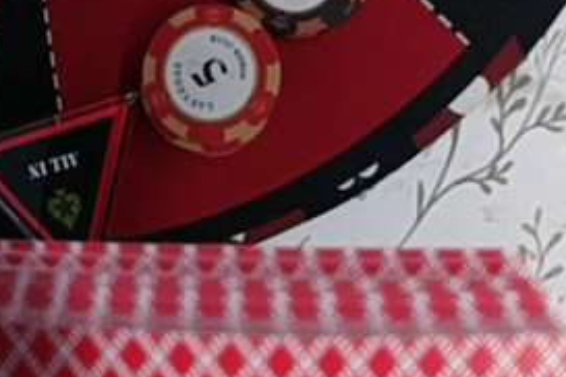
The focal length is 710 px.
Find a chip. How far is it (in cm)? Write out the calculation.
Position in the image: (210, 88)
Edges: (187, 149), (234, 8)
Apparent size = sqrt((234 - 187)^2 + (149 - 8)^2) = 149 px
True size ≈ 4.3 cm
Distance = focal length * true size / apparent size = 710 * 4.3 / 149 = 20.5 cm
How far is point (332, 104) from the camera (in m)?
0.22
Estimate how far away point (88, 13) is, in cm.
23.1
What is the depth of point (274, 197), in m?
0.22
